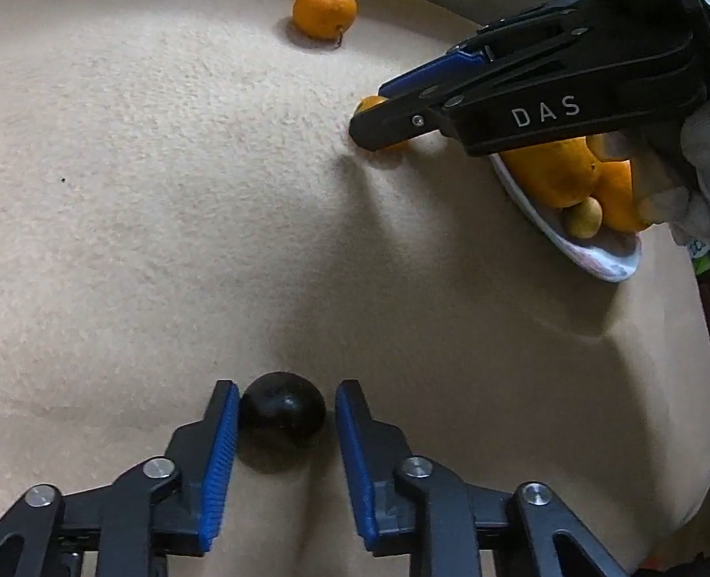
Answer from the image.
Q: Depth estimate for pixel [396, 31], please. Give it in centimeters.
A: 23.6
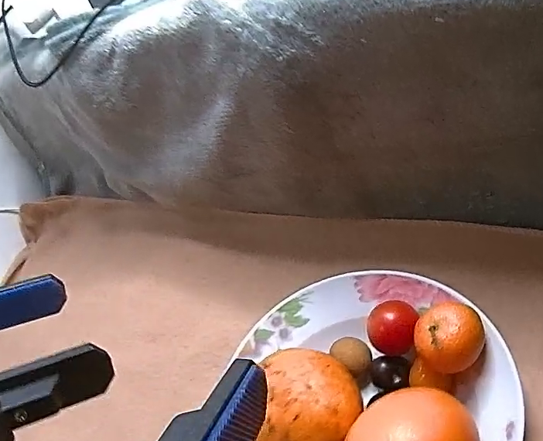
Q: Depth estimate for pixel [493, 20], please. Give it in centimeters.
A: 17.0
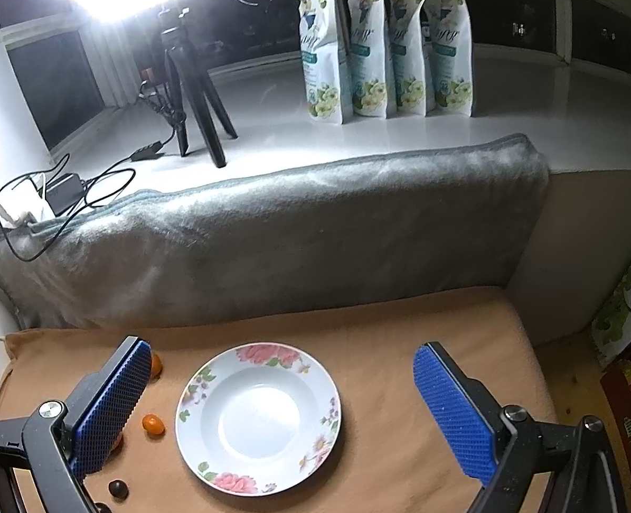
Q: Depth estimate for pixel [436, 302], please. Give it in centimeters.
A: 39.4
